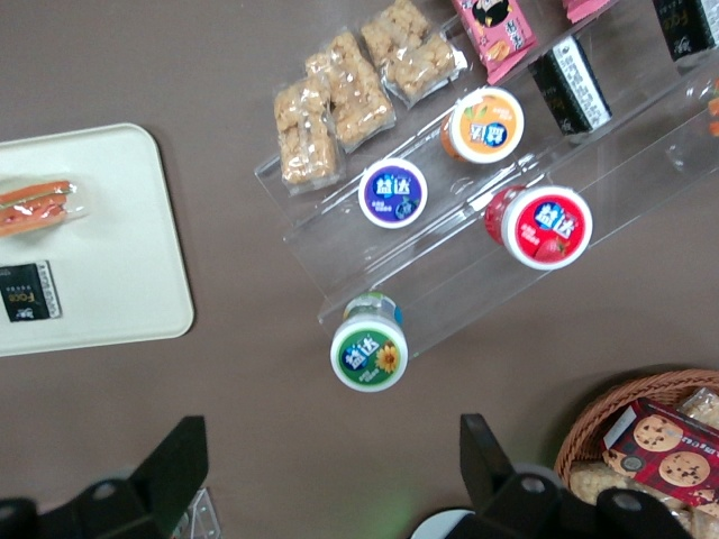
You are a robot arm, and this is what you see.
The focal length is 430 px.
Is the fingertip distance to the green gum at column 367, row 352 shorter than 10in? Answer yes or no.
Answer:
yes
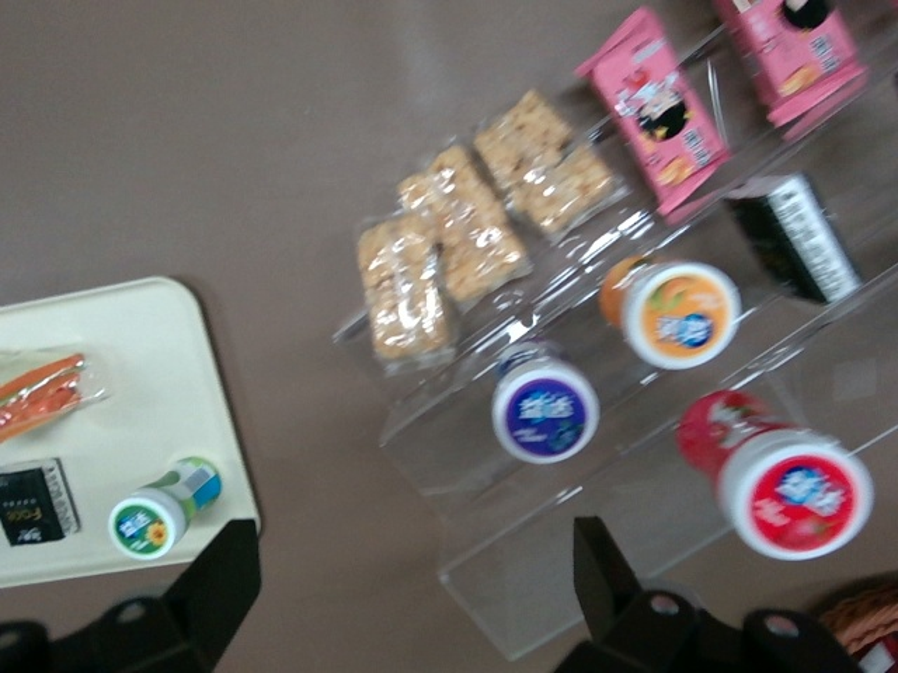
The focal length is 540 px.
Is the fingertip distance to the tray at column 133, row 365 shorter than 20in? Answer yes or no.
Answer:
yes
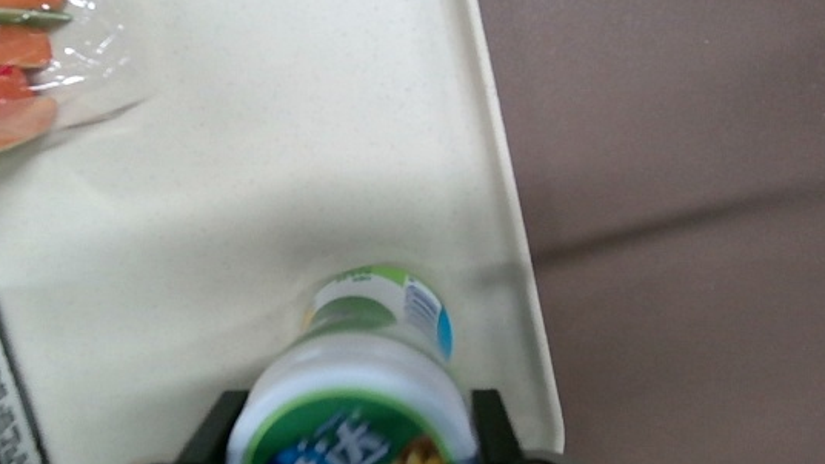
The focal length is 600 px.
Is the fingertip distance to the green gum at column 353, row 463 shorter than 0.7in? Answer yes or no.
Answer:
no
